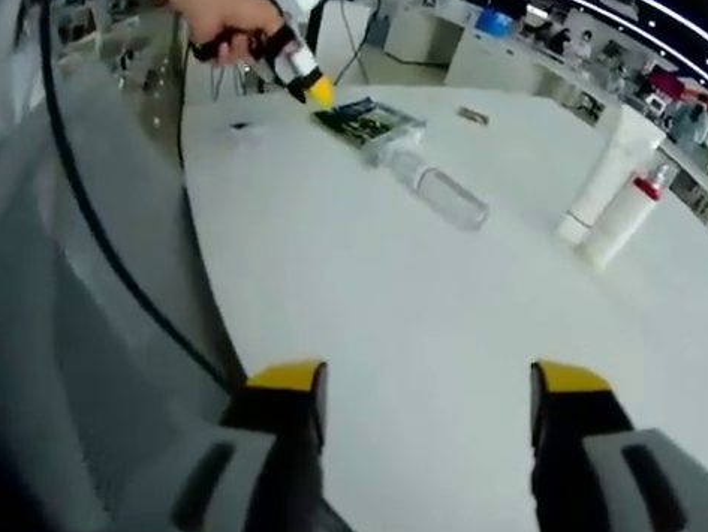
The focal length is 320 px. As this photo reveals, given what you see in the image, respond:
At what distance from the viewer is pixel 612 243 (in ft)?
0.885

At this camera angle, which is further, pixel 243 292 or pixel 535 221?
pixel 535 221

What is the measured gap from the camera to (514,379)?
21.0 centimetres

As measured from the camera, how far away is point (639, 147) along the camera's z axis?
210mm

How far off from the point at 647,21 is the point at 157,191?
6251 mm

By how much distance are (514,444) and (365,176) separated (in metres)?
0.300

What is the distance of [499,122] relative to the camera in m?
0.543

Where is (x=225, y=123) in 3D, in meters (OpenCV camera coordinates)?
(-0.186, -0.182, 0.373)

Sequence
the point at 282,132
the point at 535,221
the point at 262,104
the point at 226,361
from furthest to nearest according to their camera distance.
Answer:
1. the point at 262,104
2. the point at 282,132
3. the point at 535,221
4. the point at 226,361

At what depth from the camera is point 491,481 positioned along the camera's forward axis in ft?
0.522

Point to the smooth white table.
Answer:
[421, 324]

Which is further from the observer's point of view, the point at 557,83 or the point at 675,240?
the point at 557,83

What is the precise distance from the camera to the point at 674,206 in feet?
1.735

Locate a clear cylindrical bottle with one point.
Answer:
[436, 192]

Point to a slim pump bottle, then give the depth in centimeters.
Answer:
[626,215], 24.3 centimeters

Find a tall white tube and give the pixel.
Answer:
(608, 174)

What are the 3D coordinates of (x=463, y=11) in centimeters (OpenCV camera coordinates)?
(98.7, -262.5, 231.1)

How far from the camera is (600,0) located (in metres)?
2.468

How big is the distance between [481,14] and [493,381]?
332.7 cm

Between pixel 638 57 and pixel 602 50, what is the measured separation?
0.669m

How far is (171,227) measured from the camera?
26.1cm
